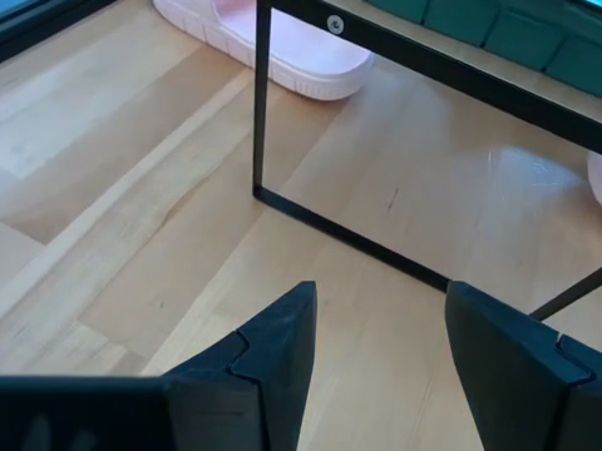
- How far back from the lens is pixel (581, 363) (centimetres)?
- 5.7 centimetres
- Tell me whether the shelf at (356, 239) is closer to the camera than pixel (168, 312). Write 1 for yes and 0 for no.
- 0
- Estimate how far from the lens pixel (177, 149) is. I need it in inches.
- 12.1 inches
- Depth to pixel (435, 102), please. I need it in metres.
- 0.376 metres
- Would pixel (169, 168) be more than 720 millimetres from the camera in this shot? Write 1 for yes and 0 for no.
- 0
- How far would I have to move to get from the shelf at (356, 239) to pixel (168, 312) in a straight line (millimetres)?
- 128 millimetres
